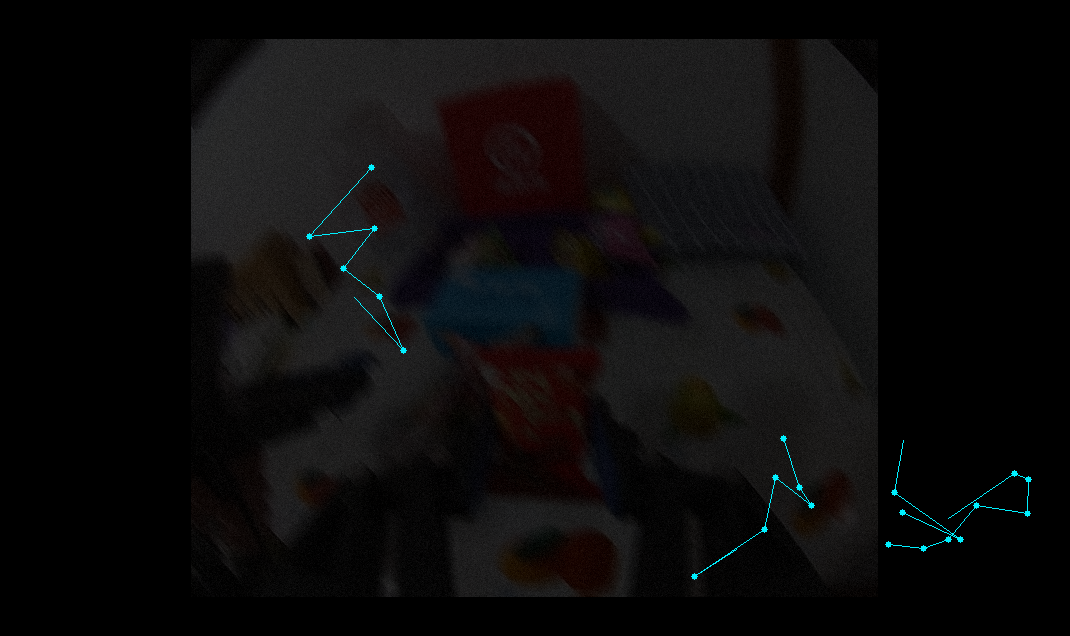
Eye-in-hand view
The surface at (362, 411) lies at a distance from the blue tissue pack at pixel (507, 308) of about 20 centimeters.
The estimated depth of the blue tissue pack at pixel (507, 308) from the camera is 26 centimeters.
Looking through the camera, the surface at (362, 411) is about 26 centimeters away.
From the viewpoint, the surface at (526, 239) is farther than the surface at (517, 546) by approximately 31 centimeters.
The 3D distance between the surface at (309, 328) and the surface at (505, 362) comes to 49 centimeters.
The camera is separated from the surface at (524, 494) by 10 centimeters.
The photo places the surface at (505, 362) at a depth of 12 centimeters.
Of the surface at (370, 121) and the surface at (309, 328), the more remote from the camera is the surface at (309, 328).
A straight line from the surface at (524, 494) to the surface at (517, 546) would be 11 centimeters long.
